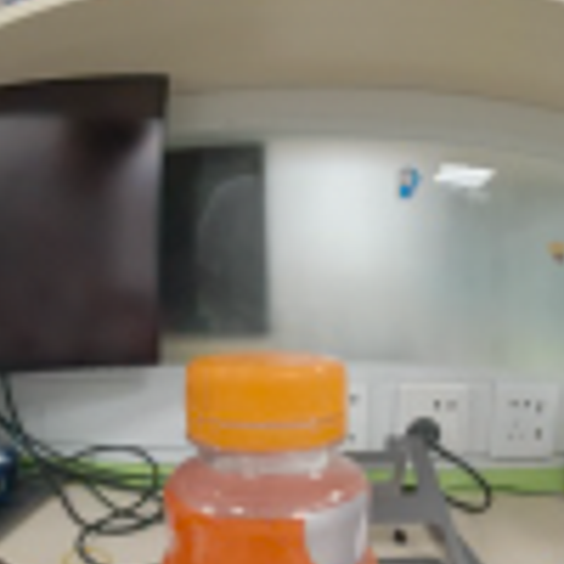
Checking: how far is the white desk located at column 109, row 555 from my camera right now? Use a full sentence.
Seen from the camera, the white desk located at column 109, row 555 lies at a depth of 35.9 cm.

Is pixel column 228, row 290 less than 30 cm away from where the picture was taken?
No

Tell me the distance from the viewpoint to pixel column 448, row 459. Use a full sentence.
From the lens, pixel column 448, row 459 is about 47.0 cm away.

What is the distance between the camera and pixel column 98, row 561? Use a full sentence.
Measured from the camera, pixel column 98, row 561 is 34.4 cm away.

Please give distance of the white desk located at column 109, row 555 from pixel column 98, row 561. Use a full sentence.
The distance of the white desk located at column 109, row 555 from pixel column 98, row 561 is about 1.6 cm.

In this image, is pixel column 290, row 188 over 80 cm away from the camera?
No

